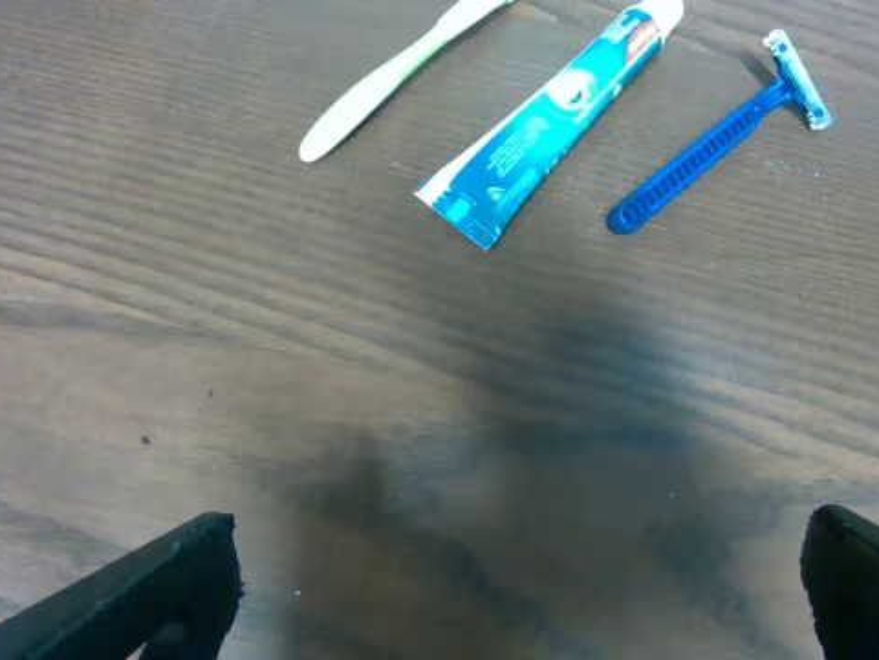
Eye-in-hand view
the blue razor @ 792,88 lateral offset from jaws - right by 4.6 in
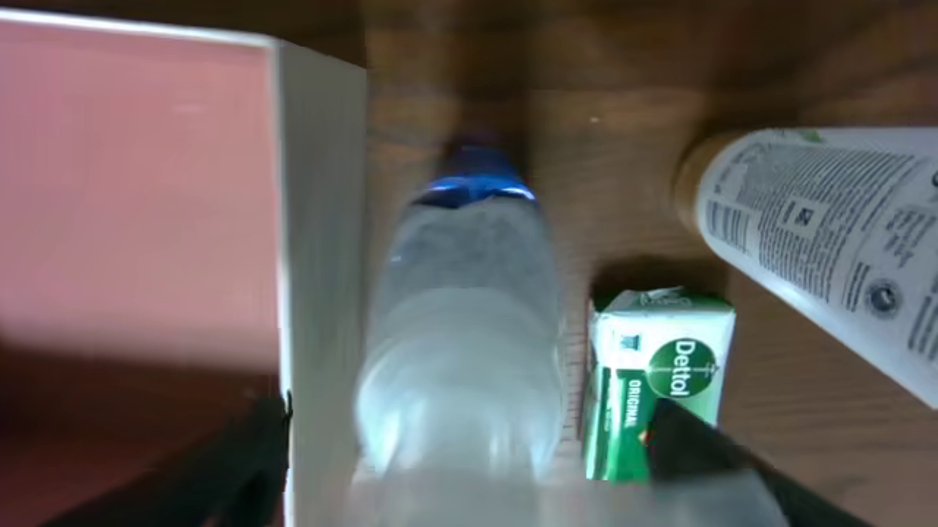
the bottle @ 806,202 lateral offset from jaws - right by 3.3 in
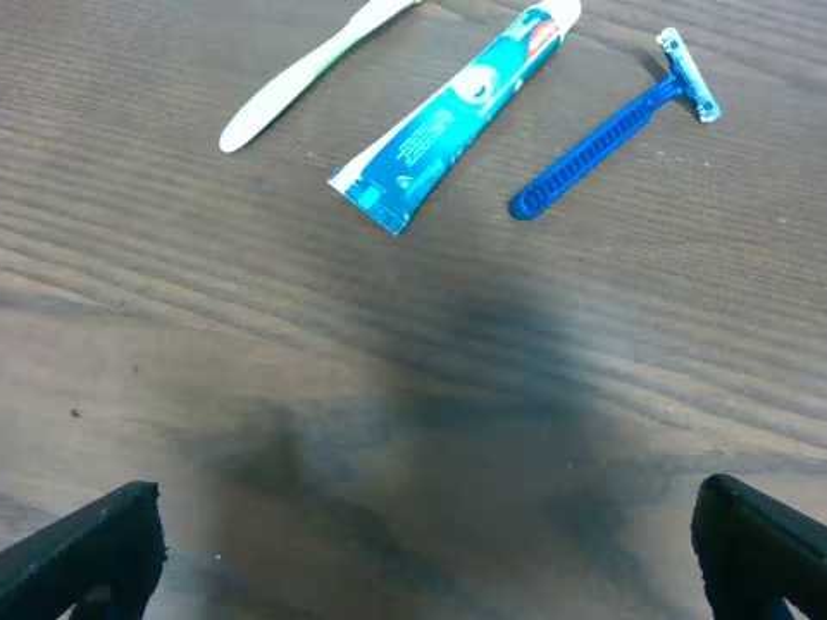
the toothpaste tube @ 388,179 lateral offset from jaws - left by 0.4 in
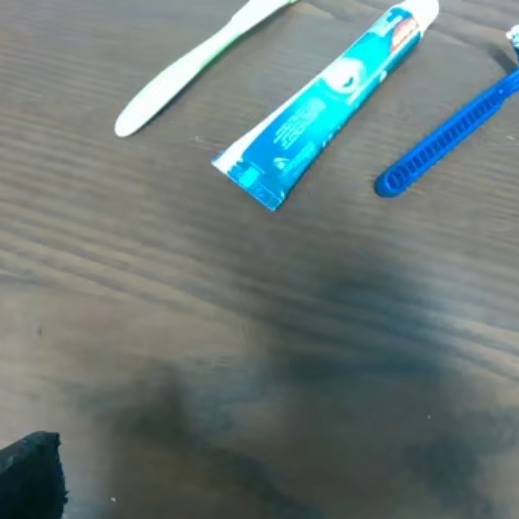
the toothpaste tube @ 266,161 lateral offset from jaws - left by 0.4 in
